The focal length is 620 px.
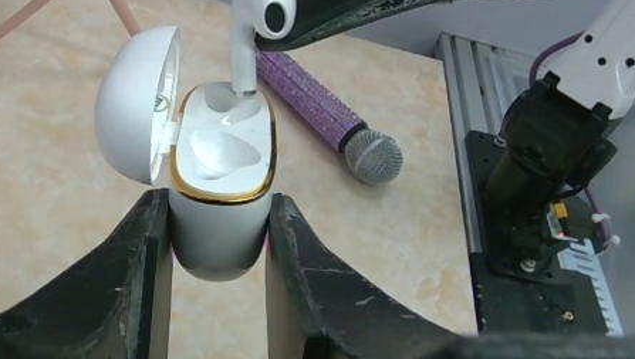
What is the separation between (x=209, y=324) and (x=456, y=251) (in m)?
0.25

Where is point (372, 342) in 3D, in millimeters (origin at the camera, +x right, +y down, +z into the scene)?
(6, 18, 71)

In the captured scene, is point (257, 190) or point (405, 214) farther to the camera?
point (405, 214)

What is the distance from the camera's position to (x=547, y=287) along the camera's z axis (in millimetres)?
602

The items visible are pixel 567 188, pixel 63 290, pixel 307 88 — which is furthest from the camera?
pixel 307 88

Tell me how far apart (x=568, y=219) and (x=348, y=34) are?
1.248ft

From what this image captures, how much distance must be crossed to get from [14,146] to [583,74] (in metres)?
0.50

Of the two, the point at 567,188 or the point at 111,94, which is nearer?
the point at 111,94

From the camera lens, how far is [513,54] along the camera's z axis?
901mm

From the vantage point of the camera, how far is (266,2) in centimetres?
13.7

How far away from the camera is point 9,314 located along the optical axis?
7.4 cm

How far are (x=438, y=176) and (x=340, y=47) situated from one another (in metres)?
0.23

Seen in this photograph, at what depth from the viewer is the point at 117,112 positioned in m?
0.11

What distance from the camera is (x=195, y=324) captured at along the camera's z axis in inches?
18.54

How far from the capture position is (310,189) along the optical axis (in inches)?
23.95

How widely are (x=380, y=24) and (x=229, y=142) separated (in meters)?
0.79

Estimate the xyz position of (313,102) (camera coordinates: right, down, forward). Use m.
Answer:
(-0.007, -0.081, 0.650)

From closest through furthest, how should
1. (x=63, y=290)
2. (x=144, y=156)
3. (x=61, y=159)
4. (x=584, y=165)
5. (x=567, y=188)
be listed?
1. (x=63, y=290)
2. (x=144, y=156)
3. (x=61, y=159)
4. (x=584, y=165)
5. (x=567, y=188)

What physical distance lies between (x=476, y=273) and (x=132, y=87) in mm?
521

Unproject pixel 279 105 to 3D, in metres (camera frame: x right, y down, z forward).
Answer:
(-0.045, -0.082, 0.681)

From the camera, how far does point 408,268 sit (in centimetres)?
57.5

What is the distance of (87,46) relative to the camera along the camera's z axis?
0.66 metres

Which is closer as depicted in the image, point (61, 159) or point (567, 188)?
point (61, 159)
